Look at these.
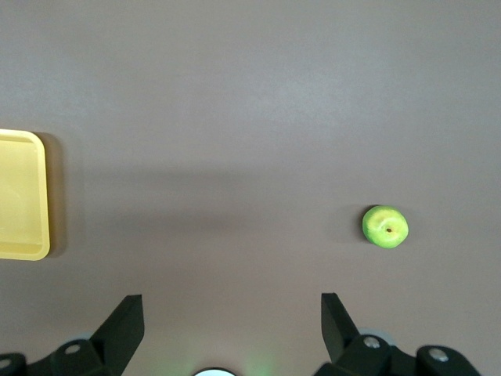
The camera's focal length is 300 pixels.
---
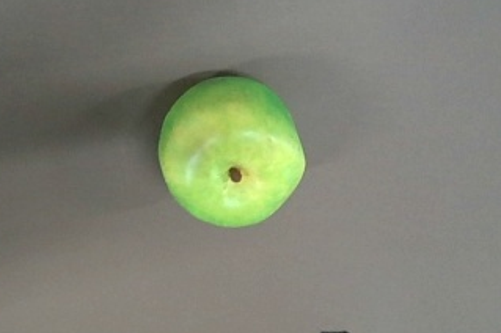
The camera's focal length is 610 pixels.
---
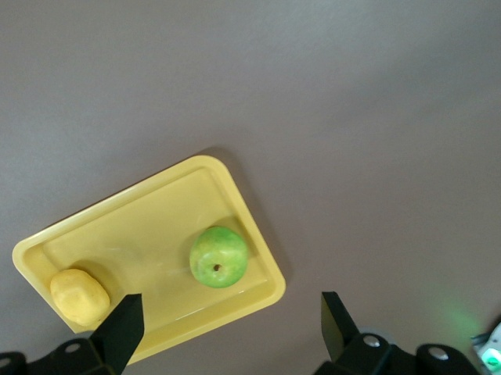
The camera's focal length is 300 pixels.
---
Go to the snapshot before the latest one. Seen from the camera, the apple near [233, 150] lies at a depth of 317 mm.
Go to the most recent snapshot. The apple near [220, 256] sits 394 mm from the camera.
